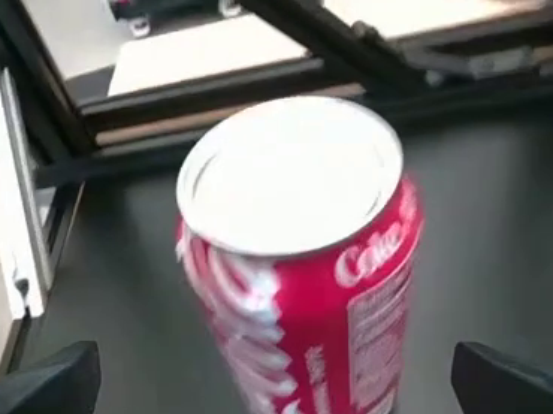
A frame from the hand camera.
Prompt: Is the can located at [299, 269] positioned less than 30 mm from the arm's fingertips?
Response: Yes.

